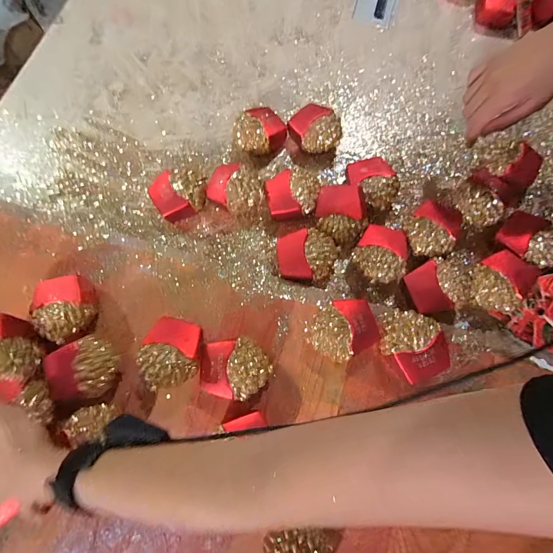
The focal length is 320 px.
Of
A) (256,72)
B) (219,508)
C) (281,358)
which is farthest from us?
(256,72)

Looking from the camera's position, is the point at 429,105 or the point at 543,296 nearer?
the point at 543,296

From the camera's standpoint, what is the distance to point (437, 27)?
1.992 ft

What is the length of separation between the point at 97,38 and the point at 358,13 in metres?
0.513

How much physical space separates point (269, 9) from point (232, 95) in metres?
0.211

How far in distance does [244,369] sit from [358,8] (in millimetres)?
708

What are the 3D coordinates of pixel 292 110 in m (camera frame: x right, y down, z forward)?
(0.029, -0.305, 0.591)

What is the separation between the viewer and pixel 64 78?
588 mm

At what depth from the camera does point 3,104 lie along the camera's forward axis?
568 millimetres

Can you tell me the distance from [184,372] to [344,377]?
20.1 centimetres

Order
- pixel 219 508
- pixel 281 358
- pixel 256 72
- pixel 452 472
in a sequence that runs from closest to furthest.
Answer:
pixel 452 472
pixel 219 508
pixel 281 358
pixel 256 72

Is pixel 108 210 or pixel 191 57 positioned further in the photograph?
pixel 191 57

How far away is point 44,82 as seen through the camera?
1.911ft

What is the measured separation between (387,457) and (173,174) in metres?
0.446

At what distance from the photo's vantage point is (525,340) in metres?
0.434

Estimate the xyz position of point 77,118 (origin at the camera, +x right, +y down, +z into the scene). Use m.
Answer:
(-0.347, -0.275, 0.561)

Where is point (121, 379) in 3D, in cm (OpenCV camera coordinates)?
(-20.5, 13.7, 42.7)

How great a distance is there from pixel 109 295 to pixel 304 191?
1.035 feet

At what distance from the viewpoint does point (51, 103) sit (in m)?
0.572

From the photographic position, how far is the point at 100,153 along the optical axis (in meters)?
0.546

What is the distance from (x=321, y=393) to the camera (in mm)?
414

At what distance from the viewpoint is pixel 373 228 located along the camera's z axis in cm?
46.4

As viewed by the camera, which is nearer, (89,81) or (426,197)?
(426,197)
